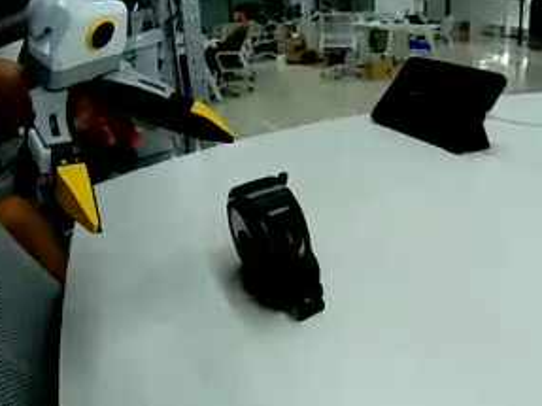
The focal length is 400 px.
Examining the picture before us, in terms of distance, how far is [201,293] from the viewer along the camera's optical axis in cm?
33.8

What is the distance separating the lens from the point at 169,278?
0.36 m

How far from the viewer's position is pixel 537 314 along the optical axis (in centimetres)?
24.9

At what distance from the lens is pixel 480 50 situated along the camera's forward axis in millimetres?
4239

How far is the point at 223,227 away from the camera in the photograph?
432mm

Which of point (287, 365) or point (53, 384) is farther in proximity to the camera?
point (53, 384)

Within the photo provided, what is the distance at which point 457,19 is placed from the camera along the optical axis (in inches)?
178.63

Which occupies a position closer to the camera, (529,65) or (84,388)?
(84,388)

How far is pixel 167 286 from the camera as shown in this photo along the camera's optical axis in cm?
35.5

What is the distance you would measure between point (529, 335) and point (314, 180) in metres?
0.33

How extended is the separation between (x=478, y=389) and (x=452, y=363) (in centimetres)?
2.7

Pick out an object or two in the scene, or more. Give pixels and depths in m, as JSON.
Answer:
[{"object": "tape measure", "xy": [272, 244], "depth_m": 0.282}]

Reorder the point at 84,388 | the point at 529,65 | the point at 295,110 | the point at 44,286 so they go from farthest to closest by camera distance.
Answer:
the point at 529,65 > the point at 295,110 > the point at 44,286 > the point at 84,388

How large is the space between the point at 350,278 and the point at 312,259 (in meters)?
0.05

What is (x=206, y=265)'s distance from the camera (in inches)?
14.75

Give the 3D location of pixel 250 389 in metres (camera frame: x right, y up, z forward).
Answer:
(-0.017, -0.120, 0.241)

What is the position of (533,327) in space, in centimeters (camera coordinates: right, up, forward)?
(19.2, -9.2, 24.0)

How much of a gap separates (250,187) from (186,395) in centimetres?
16.2
